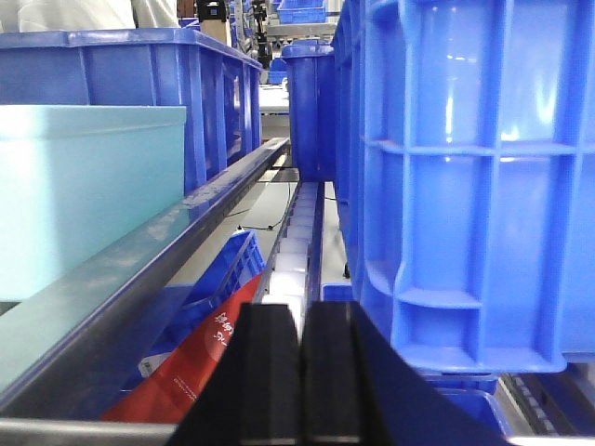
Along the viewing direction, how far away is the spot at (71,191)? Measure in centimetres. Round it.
Estimated at 26 cm.
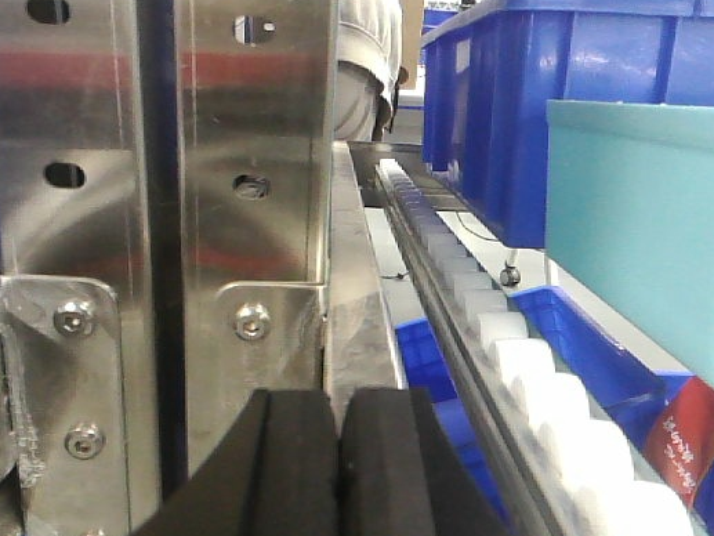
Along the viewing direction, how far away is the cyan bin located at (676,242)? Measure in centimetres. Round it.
Estimated at 30 cm.
